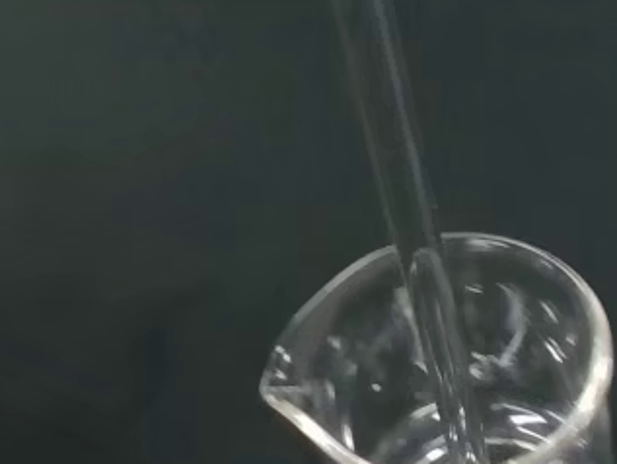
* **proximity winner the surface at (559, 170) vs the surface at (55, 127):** the surface at (559, 170)
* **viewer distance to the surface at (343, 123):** 0.45 m
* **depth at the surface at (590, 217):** 0.39 m
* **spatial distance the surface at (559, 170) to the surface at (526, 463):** 0.20 m
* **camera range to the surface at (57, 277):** 0.43 m
